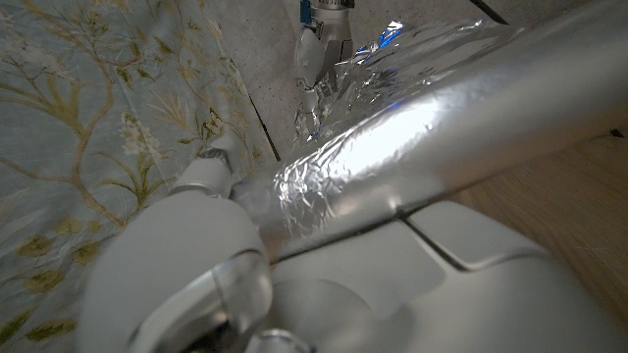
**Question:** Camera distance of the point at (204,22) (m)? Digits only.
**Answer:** 0.786

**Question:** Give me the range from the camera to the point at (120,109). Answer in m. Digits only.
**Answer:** 0.432

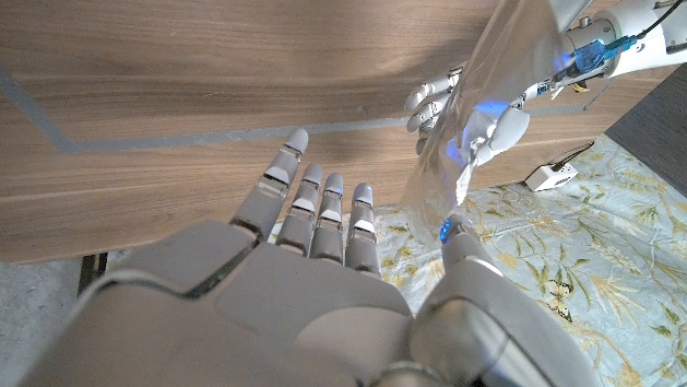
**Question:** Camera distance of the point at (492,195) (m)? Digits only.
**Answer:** 0.758

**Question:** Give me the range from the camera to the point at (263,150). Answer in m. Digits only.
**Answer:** 0.430

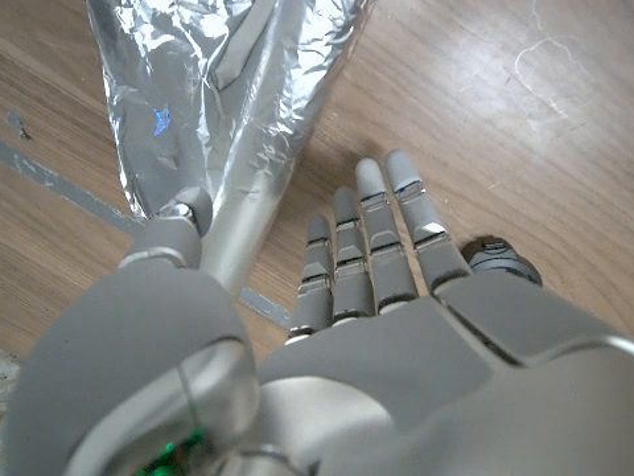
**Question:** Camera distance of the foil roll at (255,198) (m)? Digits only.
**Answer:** 0.185

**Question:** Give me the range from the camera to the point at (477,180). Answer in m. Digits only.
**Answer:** 0.201

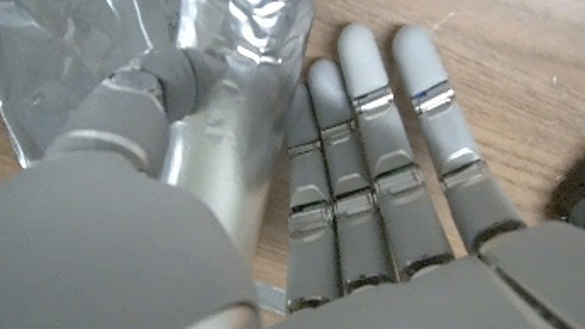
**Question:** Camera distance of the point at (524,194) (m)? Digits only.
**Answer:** 0.159

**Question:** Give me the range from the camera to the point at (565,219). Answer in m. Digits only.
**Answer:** 0.157

